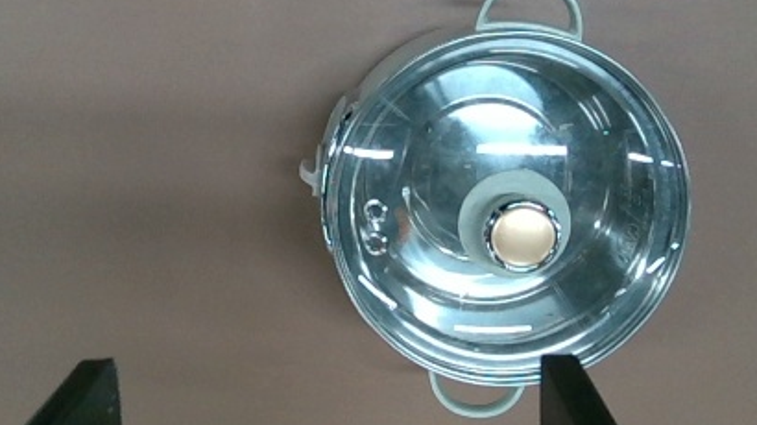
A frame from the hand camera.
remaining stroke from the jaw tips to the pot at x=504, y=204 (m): 0.27
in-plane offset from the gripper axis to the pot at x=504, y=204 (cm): 9 to the right / 3 down
